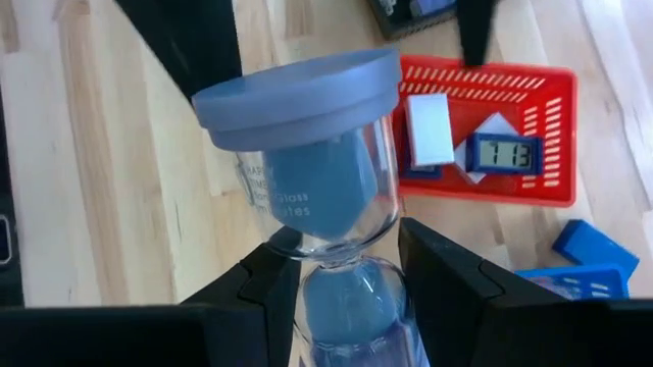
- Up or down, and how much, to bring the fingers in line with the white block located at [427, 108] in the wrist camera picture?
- 0.5 inches up
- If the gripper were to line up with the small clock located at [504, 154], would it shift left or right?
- Right
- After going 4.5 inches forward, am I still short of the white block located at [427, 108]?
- Yes
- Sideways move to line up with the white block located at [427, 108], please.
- 3.1 inches to the right
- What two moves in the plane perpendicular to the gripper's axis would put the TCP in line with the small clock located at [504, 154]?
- 5.7 inches to the right, 0.9 inches down
